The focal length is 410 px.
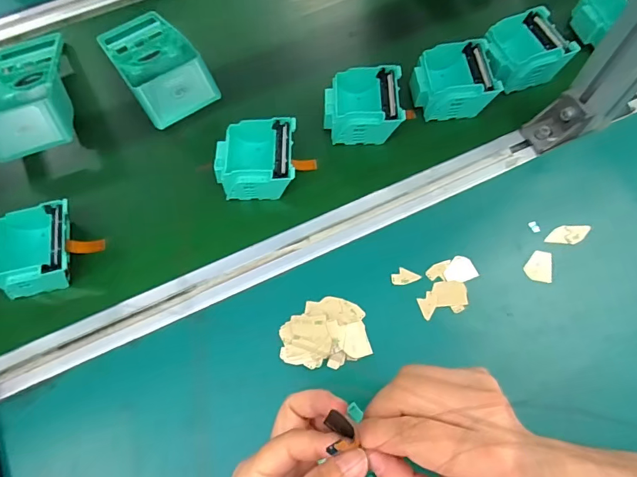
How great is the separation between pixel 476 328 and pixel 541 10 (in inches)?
14.25

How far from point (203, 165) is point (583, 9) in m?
0.460

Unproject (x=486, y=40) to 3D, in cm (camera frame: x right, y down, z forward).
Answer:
(18.1, -21.3, 44.6)

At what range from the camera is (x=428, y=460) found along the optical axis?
0.618 ft

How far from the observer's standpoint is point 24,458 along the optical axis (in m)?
0.327

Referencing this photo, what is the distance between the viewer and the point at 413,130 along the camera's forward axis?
18.01 inches

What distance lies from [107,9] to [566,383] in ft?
2.276

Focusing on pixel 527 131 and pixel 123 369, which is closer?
pixel 123 369

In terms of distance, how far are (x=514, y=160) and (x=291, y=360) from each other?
30.1 cm

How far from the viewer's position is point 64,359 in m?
0.359

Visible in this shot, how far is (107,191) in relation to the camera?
431 millimetres

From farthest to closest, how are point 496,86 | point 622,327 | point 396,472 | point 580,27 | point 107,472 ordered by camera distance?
point 580,27
point 496,86
point 622,327
point 107,472
point 396,472

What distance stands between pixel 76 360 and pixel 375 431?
0.929 feet

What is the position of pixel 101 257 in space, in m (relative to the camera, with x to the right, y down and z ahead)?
(-0.215, 0.019, 0.410)

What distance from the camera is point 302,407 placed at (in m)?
0.251

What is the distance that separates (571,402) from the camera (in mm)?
337

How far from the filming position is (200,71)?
0.437m

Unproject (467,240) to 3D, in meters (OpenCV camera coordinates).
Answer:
(0.141, 0.002, 0.392)

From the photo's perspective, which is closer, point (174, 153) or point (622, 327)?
point (622, 327)

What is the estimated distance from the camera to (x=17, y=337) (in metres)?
0.412

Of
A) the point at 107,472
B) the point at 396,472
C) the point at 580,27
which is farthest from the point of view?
the point at 580,27

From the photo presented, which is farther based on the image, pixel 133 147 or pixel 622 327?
pixel 133 147

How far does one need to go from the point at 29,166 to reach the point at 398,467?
18.94 inches
